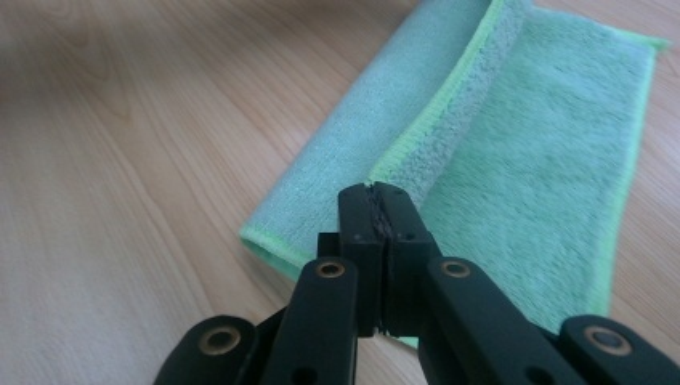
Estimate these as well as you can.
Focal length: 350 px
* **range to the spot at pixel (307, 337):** 5.5 centimeters
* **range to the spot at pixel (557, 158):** 18.8 centimeters
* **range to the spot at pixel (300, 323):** 5.8 centimeters
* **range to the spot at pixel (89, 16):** 25.1 centimeters
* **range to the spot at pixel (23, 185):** 18.6 centimeters
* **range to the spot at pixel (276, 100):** 21.2 centimeters
